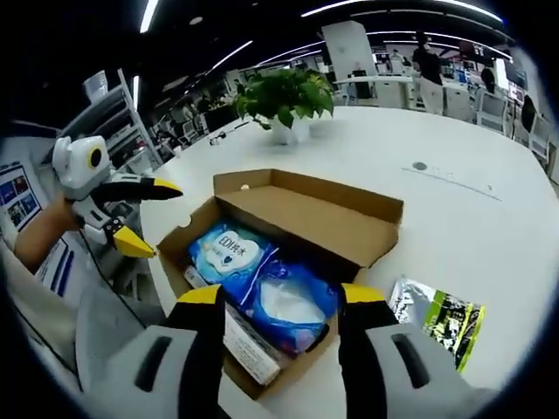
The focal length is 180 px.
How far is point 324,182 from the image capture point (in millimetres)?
334

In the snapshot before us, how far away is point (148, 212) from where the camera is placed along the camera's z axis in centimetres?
64.1

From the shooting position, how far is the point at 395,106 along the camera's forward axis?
2158 mm

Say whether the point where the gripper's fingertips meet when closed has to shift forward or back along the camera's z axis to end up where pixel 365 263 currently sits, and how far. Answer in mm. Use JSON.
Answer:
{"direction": "forward", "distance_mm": 24}

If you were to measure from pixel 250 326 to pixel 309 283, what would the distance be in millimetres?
94

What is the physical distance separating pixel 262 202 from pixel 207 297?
234 millimetres

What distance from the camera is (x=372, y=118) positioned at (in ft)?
2.195

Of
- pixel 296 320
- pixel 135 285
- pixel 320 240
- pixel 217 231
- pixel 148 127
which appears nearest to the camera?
pixel 296 320

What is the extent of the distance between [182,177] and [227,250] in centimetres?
68.6

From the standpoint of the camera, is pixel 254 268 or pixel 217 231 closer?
pixel 254 268

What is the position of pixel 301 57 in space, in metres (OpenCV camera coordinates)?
(0.688, -4.817, 4.480)

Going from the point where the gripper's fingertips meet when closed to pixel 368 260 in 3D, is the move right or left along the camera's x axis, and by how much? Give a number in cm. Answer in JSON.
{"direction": "right", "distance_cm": 7.2}

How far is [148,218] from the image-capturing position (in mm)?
597

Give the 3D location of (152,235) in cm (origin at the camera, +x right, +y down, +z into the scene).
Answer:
(-41.2, 9.4, 48.4)

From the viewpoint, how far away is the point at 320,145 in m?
0.580

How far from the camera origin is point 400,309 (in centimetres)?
16.5

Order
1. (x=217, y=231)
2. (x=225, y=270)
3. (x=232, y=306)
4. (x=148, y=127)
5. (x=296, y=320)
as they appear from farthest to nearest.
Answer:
(x=148, y=127), (x=217, y=231), (x=225, y=270), (x=232, y=306), (x=296, y=320)

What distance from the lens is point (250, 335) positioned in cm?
15.5

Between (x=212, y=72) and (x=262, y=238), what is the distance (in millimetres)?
6778

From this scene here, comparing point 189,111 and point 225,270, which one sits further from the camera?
point 189,111

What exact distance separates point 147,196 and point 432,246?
430 millimetres

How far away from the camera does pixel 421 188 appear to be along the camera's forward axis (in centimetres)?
30.0

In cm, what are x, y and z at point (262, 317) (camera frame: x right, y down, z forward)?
(-1.9, 11.8, 16.9)

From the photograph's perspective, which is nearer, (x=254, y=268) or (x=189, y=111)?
(x=254, y=268)

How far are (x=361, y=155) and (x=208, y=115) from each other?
9.490 ft

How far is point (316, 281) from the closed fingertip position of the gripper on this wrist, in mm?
72

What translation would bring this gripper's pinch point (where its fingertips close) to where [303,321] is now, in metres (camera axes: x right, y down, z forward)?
(0.012, 0.060, 0.029)
